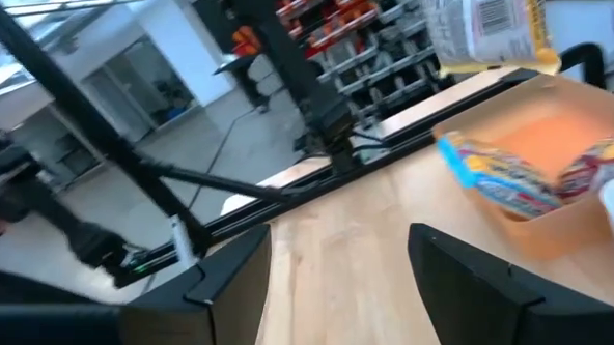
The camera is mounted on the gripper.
### Roughly how far is point [147, 104] from point [143, 68] in the actual scene? Roughly is fine.
55 centimetres.

### For this image, determine the depth of point [143, 68]. Roughly is fine.
528 centimetres.

### Is point [25, 41] nearer to the camera than point [147, 104], or the other way round?
Point [25, 41].

